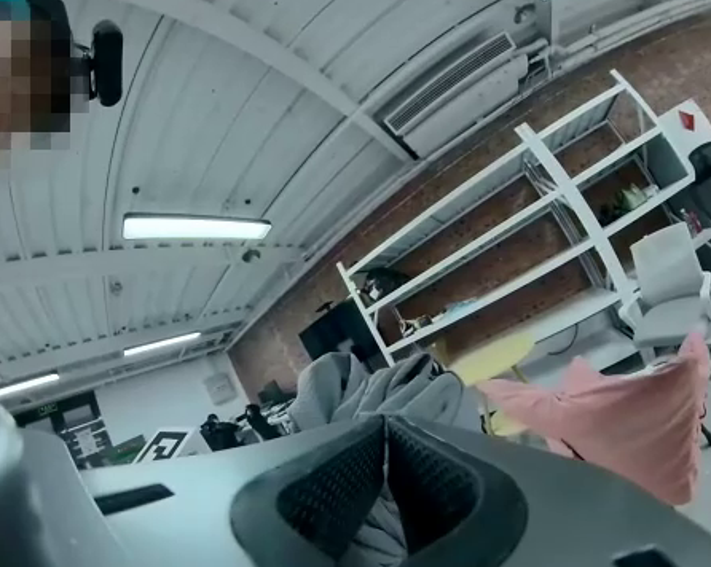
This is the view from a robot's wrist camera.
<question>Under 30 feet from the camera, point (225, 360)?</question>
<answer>Yes</answer>
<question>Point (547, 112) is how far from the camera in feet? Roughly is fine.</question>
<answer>Approx. 6 feet</answer>
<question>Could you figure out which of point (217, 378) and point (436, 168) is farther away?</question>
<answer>Point (217, 378)</answer>
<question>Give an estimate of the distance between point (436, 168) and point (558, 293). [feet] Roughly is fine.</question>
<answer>Approx. 6 feet</answer>
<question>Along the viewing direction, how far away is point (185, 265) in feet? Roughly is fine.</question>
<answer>Approx. 9 feet</answer>
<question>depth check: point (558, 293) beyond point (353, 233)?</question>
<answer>No</answer>
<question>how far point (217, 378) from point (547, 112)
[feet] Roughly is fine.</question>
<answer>Approx. 26 feet</answer>
